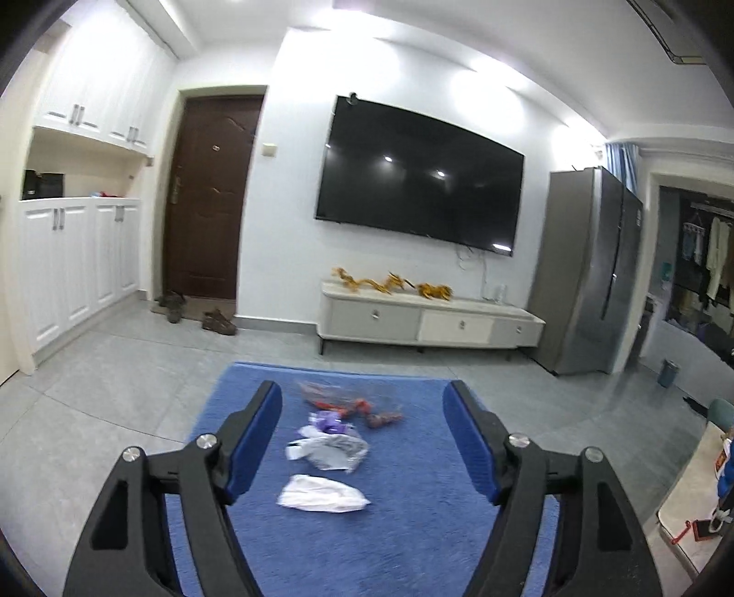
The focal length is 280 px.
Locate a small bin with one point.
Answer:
(669, 373)

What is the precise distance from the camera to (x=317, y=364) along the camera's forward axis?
5.406ft

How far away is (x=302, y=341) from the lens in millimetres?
1918

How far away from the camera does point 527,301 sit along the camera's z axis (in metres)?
2.288

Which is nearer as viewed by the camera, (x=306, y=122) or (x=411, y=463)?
(x=411, y=463)

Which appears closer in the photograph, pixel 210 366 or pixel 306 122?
pixel 210 366

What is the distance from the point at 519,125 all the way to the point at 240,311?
9.109 feet

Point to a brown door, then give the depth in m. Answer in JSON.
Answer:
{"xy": [207, 202], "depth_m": 2.154}

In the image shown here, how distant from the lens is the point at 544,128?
5.959 feet

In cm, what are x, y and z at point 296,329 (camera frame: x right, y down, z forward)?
(-48.0, 14.1, 200.0)

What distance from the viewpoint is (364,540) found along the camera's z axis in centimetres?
27.6

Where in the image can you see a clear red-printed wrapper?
[349, 397]

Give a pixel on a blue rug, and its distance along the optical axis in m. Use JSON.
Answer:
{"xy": [404, 542], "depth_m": 0.277}

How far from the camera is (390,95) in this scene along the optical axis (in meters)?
1.579

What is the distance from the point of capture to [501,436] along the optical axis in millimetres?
80

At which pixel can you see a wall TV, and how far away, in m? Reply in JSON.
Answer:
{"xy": [418, 179], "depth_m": 1.743}

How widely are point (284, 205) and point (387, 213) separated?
0.689 meters

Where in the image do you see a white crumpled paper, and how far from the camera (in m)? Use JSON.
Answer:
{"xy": [321, 494], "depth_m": 0.324}

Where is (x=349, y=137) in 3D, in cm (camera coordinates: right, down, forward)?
(-8.5, -111.6, 157.8)

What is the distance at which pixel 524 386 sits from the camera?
5.561ft

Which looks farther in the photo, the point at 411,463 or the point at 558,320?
the point at 558,320

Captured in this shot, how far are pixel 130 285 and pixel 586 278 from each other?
148.24 inches

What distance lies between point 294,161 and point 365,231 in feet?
2.251
